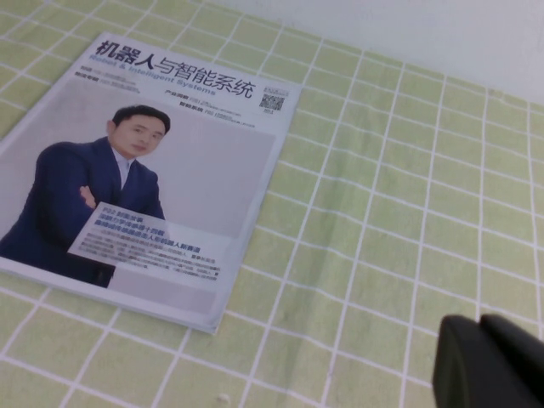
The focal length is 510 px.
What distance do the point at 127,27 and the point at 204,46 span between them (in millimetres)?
81

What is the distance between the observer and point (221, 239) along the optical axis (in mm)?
392

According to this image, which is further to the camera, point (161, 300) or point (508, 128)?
point (508, 128)

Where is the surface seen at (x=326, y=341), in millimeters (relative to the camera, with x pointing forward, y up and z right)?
(353, -86, 38)

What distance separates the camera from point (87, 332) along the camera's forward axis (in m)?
0.33

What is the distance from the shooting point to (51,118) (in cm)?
44.0

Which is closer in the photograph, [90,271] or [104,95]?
[90,271]

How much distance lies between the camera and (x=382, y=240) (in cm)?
41.9

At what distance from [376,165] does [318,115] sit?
3.16 inches

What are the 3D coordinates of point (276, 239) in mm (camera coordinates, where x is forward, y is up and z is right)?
(402, -19, 5)

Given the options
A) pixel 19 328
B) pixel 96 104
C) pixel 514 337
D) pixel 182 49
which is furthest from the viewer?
pixel 182 49

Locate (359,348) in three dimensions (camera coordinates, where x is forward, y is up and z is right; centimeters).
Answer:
(35.4, -9.1, 6.1)

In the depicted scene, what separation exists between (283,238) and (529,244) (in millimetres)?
216

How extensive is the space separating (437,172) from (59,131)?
336mm

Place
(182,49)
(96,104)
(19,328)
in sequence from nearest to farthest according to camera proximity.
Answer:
(19,328)
(96,104)
(182,49)

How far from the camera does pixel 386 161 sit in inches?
18.97

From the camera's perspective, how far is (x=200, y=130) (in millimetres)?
463

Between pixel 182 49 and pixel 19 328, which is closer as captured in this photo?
pixel 19 328

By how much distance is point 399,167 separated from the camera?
0.48 meters

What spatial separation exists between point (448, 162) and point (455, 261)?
119mm

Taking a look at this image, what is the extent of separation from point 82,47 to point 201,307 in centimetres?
30.7

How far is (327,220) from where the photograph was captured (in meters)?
0.42

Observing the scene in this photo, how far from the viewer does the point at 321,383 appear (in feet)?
1.09
